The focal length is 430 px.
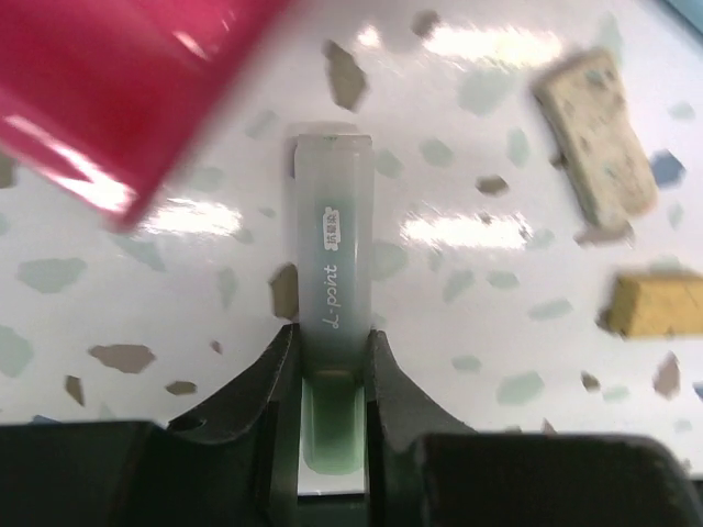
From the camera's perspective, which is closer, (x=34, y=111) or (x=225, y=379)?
(x=34, y=111)

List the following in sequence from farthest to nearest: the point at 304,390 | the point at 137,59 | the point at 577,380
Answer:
the point at 577,380 > the point at 304,390 > the point at 137,59

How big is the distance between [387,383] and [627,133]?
0.357ft

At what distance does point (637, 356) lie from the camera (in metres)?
0.174

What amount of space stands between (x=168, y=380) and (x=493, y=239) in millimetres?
126

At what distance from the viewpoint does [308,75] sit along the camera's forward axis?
12.6 centimetres

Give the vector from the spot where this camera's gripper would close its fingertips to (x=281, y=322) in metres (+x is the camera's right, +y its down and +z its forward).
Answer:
(-0.019, -0.005, 0.002)

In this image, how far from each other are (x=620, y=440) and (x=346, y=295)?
3.95 inches

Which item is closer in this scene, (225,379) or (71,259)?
(71,259)

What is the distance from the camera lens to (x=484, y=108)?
13.5 centimetres

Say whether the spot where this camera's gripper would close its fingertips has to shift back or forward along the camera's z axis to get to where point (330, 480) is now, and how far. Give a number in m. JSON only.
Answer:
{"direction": "forward", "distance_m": 0.027}

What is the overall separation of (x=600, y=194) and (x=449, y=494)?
130mm

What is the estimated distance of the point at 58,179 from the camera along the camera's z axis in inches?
4.97

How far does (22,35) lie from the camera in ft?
0.373

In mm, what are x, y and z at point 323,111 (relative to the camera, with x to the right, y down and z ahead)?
(-11, -47, 129)

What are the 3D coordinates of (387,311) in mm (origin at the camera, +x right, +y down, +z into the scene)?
(10, 16, 154)

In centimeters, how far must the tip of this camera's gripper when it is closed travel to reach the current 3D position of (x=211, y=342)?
4.3

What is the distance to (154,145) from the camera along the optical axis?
0.127 meters

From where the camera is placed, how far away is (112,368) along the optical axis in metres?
0.148

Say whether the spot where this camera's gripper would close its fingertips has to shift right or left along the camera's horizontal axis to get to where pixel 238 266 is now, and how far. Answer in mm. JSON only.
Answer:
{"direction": "left", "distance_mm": 31}

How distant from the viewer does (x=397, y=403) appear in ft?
0.271

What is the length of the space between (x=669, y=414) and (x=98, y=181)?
0.241 metres

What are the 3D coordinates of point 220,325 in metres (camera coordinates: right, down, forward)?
(-0.048, 0.020, 0.148)

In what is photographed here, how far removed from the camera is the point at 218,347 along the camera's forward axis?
0.150m

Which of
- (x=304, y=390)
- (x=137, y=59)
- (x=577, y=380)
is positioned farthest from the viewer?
(x=577, y=380)

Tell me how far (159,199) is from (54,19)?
5.3 centimetres

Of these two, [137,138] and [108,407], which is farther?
[108,407]
